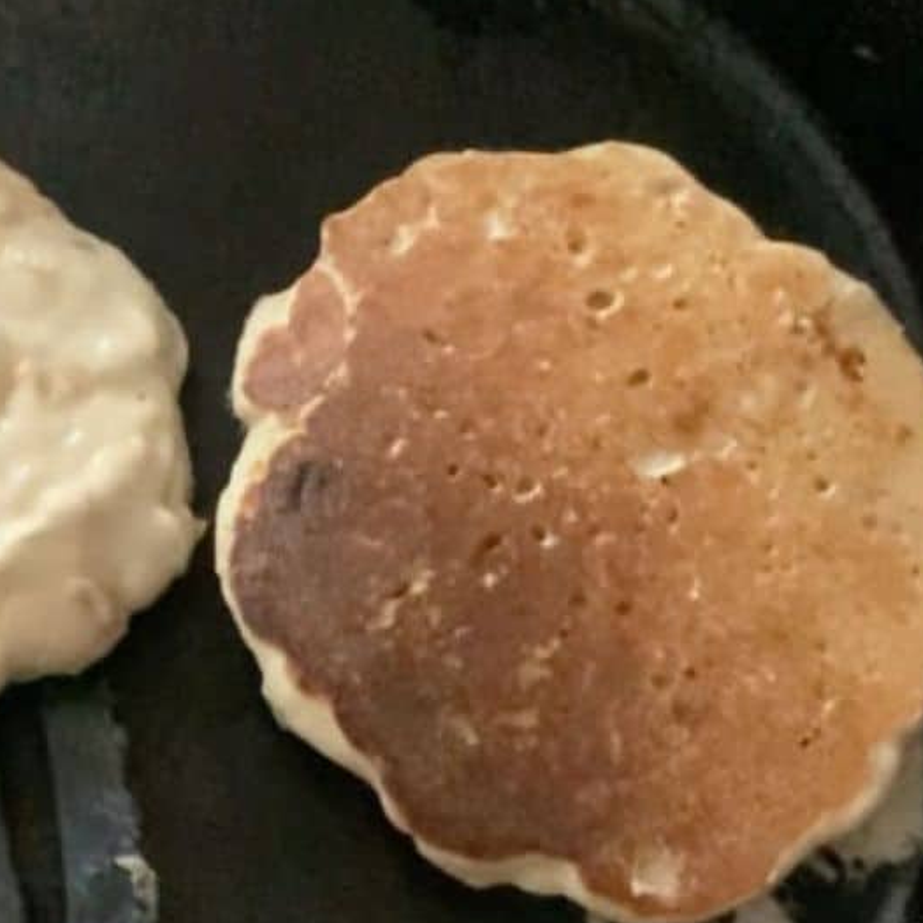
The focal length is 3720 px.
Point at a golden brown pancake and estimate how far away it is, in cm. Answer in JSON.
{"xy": [593, 530], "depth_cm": 49.7}
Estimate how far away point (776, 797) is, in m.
0.492
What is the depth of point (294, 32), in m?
0.532
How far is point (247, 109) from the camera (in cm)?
52.9
